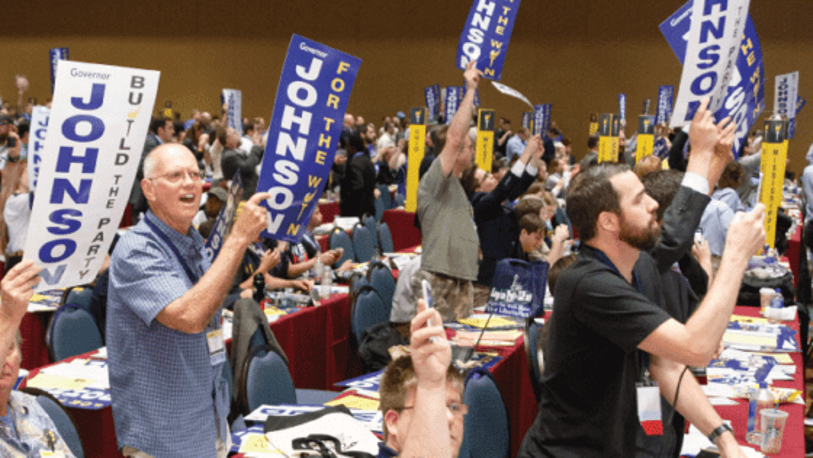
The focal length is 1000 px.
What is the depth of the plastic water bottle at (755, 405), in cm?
349.6
